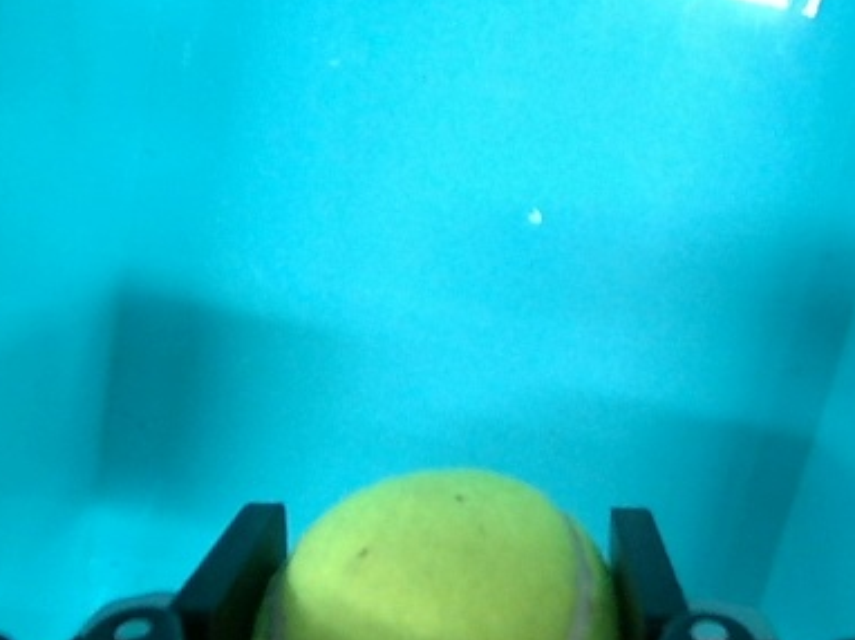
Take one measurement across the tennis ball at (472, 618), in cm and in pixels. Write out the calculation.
Physical size: about 5.2 cm
Opposite edges: (260, 618), (614, 618)
Apparent size = 614 - 260 = 354 px
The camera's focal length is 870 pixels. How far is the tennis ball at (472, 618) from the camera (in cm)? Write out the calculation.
Depth = focal length * physical size / apparent size = 870 * 5.2 / 354 = 12.8 cm
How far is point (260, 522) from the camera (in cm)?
14.6
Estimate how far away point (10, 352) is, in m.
0.186
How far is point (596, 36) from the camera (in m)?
0.245
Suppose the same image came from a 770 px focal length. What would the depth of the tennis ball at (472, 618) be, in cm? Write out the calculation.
Depth = focal length * physical size / apparent size = 770 * 5.2 / 354 = 11.3 cm
